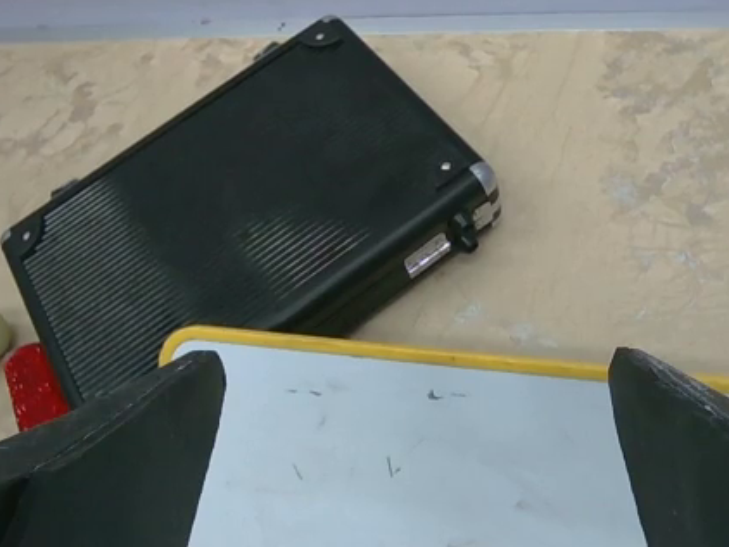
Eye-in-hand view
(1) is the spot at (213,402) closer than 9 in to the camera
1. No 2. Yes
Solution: 2.
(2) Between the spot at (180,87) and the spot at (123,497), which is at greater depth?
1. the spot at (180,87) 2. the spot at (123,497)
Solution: 1.
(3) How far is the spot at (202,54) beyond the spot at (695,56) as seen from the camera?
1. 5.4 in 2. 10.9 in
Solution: 1.
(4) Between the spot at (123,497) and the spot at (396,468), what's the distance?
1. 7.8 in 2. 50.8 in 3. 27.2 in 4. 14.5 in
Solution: 1.
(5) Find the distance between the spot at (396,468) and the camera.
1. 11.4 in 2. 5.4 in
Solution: 1.
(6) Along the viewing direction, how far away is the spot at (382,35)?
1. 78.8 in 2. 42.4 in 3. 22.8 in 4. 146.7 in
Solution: 3.
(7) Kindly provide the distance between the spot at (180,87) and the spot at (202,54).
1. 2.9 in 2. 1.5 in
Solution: 2.
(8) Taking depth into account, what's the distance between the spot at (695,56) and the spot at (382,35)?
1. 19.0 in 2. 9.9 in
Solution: 2.
